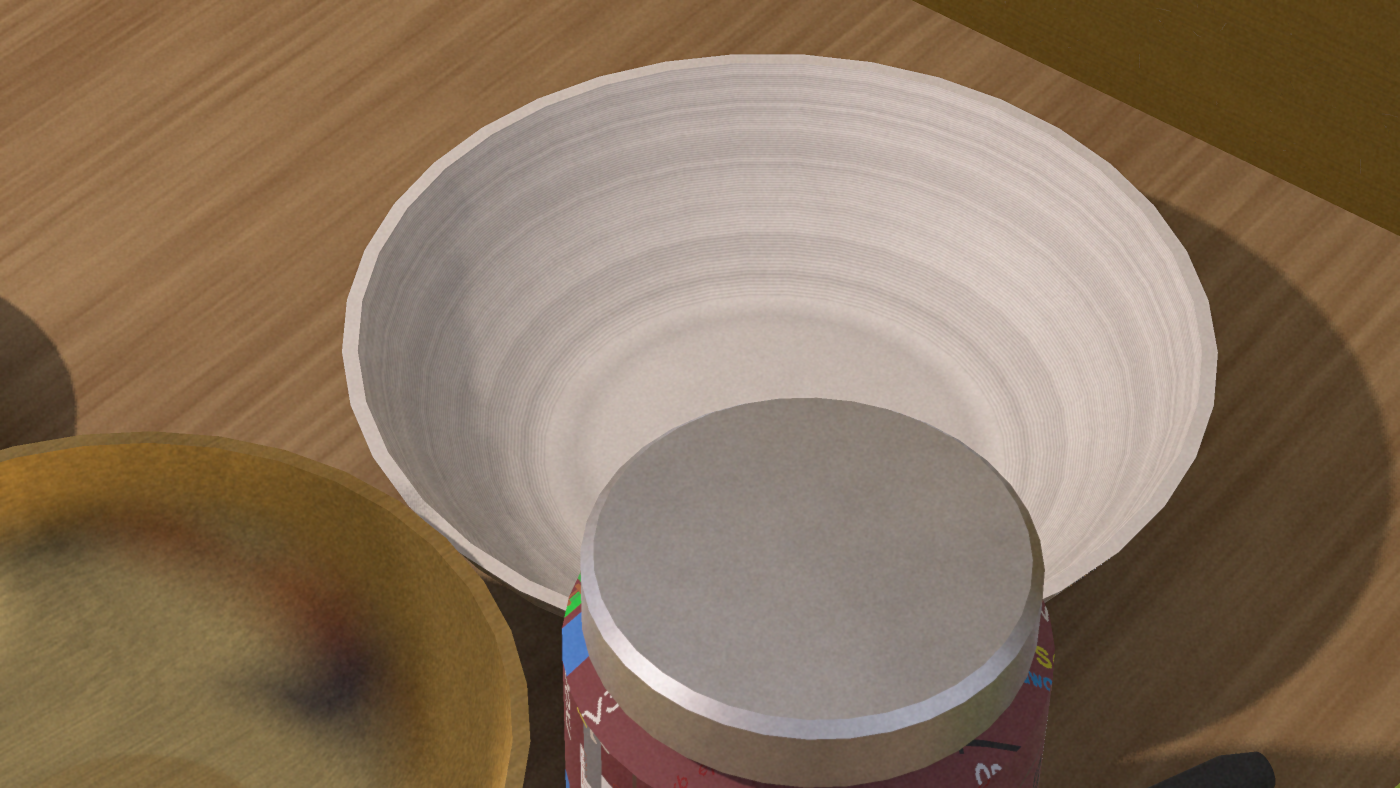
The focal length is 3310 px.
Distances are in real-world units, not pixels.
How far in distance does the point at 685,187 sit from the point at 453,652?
148 mm

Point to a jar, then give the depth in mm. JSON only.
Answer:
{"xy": [807, 610], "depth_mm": 495}

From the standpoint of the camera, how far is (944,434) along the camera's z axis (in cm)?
52.2

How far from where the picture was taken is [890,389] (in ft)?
2.218

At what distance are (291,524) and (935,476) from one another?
0.479 feet

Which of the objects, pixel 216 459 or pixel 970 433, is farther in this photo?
pixel 970 433

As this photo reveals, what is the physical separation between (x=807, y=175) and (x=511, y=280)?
6.9 cm

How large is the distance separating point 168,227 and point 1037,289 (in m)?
0.188

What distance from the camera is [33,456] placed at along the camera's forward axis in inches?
23.79

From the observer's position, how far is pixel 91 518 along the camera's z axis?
61.2 cm

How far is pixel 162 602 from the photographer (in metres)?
0.615

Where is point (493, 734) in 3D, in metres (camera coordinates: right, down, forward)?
(-0.036, 0.059, 0.572)

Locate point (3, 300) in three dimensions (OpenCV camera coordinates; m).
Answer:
(-0.147, -0.020, 0.698)

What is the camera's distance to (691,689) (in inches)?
19.03

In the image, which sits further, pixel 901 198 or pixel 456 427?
pixel 901 198

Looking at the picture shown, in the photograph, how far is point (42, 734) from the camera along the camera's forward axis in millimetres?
607

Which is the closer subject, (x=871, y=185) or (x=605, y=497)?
(x=605, y=497)

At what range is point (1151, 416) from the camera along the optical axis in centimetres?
64.0
